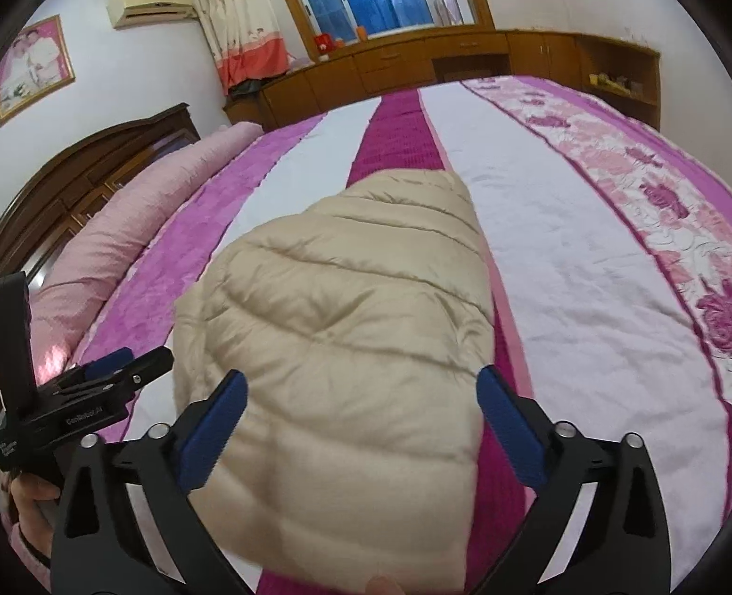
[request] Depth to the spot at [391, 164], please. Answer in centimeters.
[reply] Depth: 50.0 cm.
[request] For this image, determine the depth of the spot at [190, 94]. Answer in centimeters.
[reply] The depth is 142.6 cm.
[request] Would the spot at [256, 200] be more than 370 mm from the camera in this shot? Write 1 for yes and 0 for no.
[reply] 1
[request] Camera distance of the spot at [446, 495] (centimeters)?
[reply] About 10.3 cm.
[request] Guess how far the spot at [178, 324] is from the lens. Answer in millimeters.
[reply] The depth is 205 mm.
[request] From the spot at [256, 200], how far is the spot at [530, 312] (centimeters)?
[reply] I get 61.2 cm.
